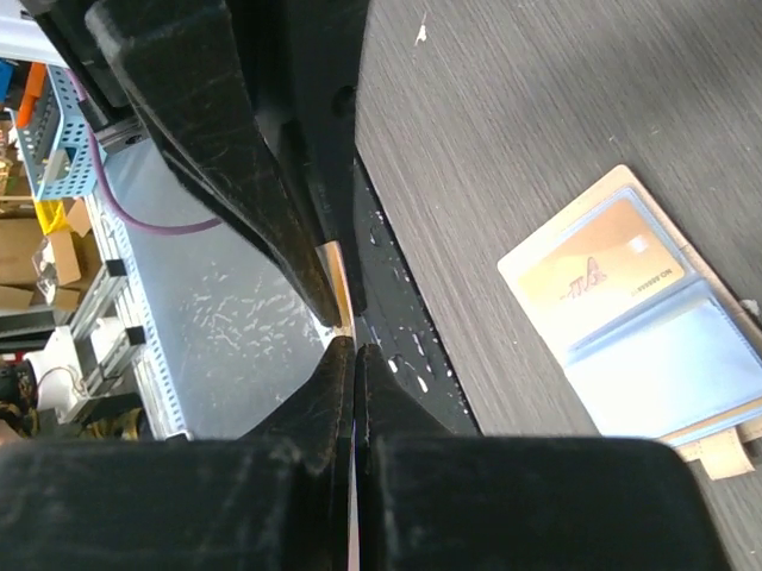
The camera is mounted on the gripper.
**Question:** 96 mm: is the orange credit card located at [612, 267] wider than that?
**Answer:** Nope

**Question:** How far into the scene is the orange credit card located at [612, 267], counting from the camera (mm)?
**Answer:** 301 mm

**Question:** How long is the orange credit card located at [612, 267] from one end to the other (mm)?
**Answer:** 89 mm

